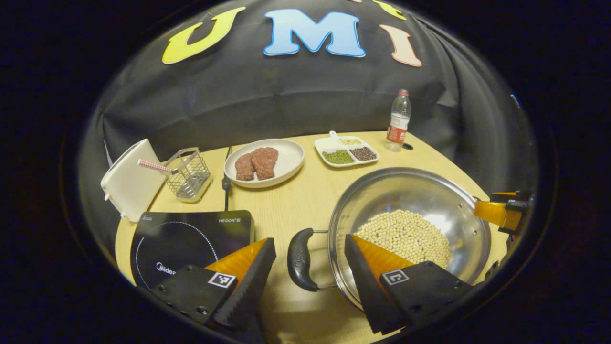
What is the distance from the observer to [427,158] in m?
0.411

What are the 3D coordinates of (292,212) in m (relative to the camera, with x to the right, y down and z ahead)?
(-0.025, 0.084, 0.281)

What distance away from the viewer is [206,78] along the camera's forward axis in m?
0.331

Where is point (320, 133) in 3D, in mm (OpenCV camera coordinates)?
(56, -177, 570)

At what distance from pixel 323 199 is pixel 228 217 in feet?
0.603

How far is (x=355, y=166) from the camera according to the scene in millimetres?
391

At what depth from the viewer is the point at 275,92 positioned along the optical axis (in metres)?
0.435

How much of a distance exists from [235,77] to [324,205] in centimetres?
50.6

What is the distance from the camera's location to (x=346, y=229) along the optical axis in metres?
0.202

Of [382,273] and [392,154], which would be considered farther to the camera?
[392,154]

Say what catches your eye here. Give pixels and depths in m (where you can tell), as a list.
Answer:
- wire basket (191, 172)
- black induction cooktop (191, 236): 0.168 m
- white toaster (126, 179)
- steel pot (420, 196): 0.230 m

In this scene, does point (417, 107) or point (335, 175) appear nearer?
point (335, 175)

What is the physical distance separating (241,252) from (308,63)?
56.7 centimetres

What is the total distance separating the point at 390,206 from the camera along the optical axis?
0.244 m

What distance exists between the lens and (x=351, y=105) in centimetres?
50.9

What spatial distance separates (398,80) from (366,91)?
0.186m

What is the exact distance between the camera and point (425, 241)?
174 mm

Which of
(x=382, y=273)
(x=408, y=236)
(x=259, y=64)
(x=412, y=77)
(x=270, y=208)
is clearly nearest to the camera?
(x=382, y=273)
